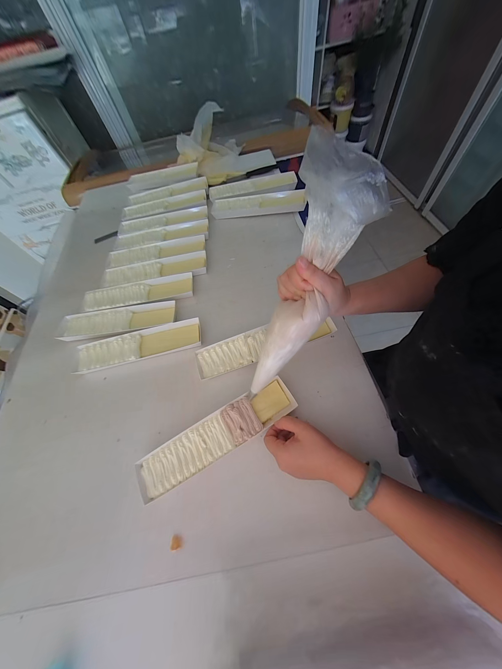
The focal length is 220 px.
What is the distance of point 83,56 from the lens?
3.323 feet

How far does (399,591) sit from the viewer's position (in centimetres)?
27.7

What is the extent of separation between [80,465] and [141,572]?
217 mm

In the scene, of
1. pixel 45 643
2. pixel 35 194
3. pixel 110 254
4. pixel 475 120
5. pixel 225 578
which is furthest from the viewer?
pixel 475 120

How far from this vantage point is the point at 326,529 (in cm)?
33.5

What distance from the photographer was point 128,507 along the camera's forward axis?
380mm

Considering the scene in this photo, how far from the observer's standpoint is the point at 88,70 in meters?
1.039

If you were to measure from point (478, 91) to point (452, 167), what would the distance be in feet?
1.354

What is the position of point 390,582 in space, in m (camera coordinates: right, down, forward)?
(0.181, 0.320, 0.284)

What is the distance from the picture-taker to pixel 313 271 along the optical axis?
0.934 feet

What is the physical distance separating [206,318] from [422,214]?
2537 mm

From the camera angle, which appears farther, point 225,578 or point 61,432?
point 61,432

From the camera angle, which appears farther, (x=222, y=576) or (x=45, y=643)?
(x=45, y=643)

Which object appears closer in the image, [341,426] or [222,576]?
[222,576]

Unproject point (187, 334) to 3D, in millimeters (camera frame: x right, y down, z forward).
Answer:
(-147, 0, 511)

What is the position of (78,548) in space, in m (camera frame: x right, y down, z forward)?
(-0.278, 0.344, 0.353)

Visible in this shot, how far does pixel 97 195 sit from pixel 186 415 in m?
0.944

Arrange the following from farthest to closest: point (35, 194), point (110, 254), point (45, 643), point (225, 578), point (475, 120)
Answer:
1. point (475, 120)
2. point (35, 194)
3. point (110, 254)
4. point (45, 643)
5. point (225, 578)

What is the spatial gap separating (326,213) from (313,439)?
0.983 feet

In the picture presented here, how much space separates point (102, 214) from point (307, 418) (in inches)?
39.43

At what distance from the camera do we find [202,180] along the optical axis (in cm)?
79.3

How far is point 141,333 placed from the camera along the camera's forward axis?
0.523 m

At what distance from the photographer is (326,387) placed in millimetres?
433
